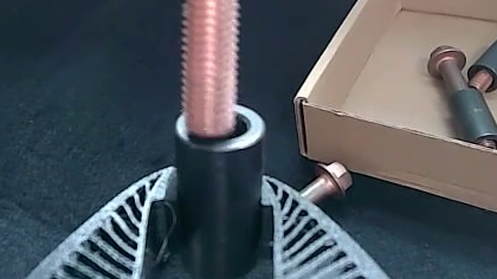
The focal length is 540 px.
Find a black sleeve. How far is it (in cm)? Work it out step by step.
Position in the image: (219, 216)
Endpoints: (178, 192), (261, 196)
Span in pixels = √((261 - 178)² + (196 - 192)²) = 83 px
Physical span ≈ 1.9 cm
Depth = focal length × physical span / span in pixels = 540 × 1.9 / 83 = 12.4 cm
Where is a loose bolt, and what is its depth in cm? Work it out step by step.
Position in the image: (323, 179)
Endpoints: (317, 177), (342, 195)
Span in pixels = √((342 - 317)² + (195 - 177)²) = 31 px
Physical span ≈ 1.4 cm
Depth = focal length × physical span / span in pixels = 540 × 1.4 / 31 = 24.4 cm
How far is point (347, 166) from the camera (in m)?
0.264
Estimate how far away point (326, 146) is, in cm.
26.2
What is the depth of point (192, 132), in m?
0.116
